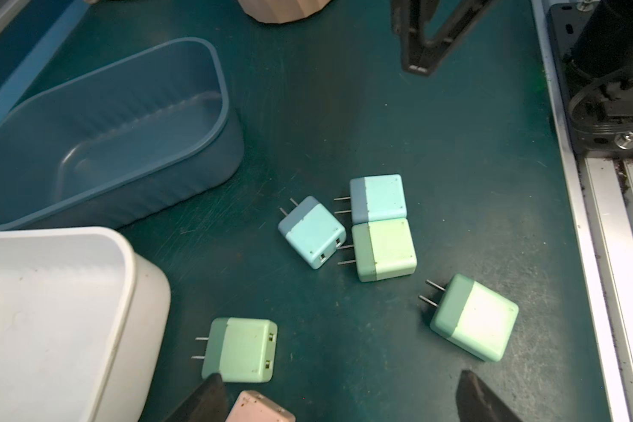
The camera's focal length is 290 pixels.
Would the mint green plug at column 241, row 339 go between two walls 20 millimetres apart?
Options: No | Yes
No
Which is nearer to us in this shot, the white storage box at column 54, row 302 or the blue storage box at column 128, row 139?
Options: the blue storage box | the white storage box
the white storage box
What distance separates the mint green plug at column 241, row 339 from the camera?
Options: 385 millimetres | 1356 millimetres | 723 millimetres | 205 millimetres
205 millimetres
